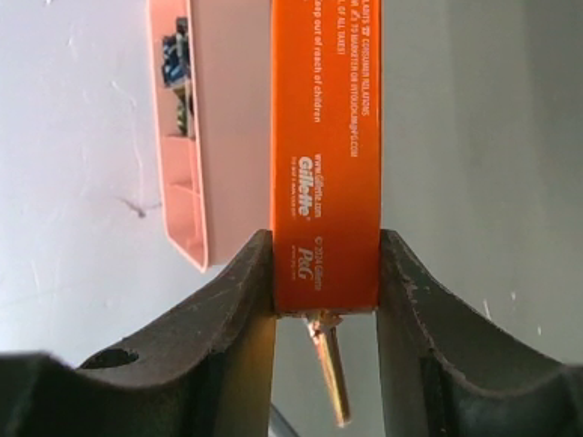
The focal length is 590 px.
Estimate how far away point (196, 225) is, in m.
0.65
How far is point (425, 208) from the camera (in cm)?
35.3
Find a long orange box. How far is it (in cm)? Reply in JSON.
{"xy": [326, 6], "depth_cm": 12.8}
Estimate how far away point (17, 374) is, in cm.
3.3
